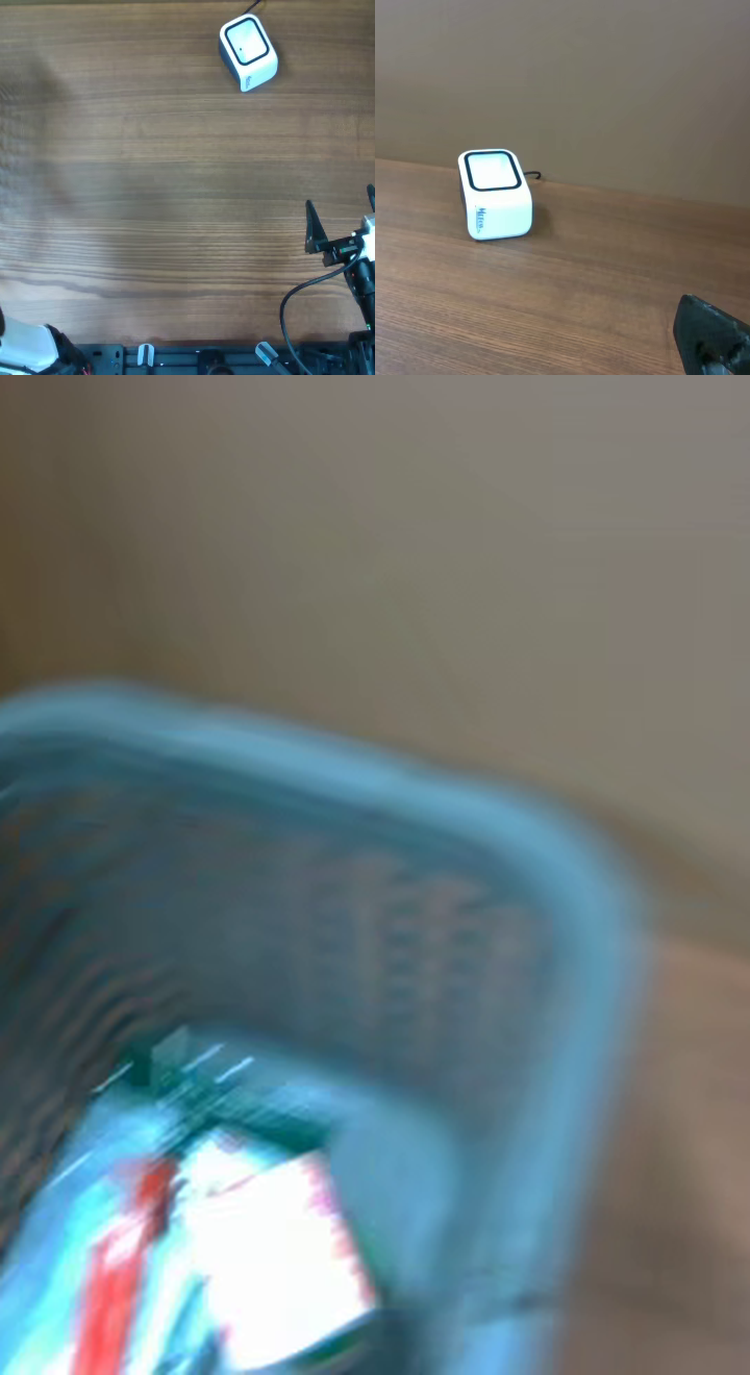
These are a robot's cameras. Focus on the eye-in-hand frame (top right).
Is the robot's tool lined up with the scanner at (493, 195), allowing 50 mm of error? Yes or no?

no

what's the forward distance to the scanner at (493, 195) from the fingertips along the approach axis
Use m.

0.329 m

